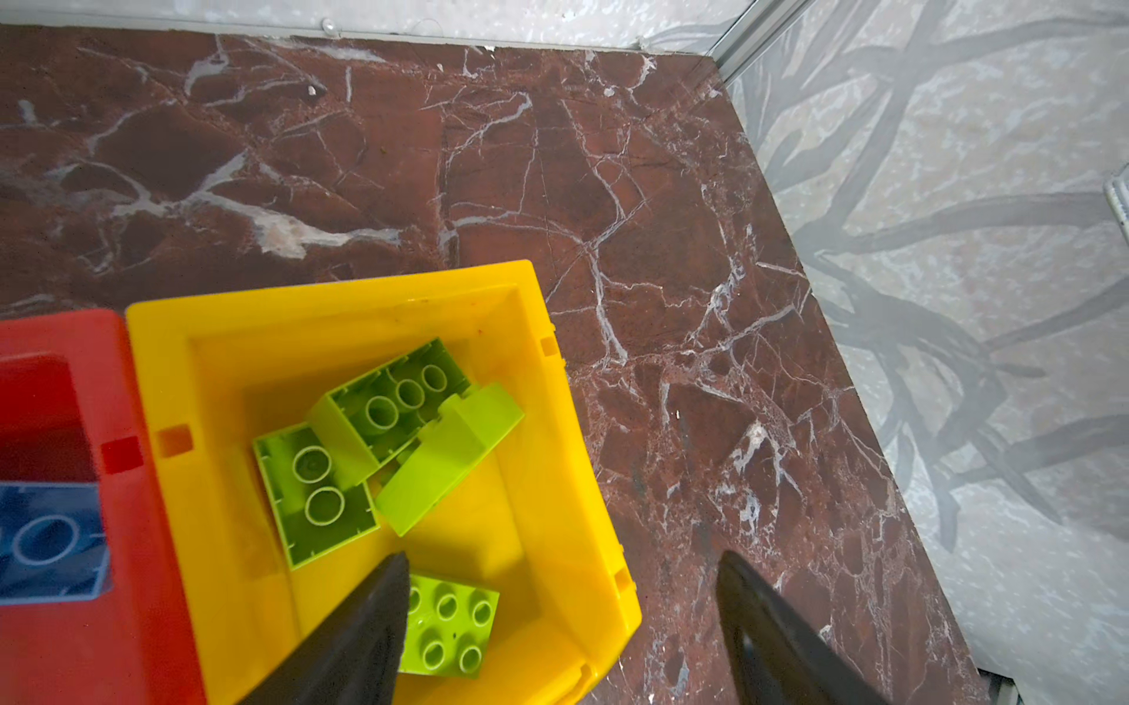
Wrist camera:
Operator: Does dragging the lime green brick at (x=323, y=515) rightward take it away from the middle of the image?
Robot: No.
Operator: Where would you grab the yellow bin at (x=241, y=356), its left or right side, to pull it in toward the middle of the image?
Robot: Right.
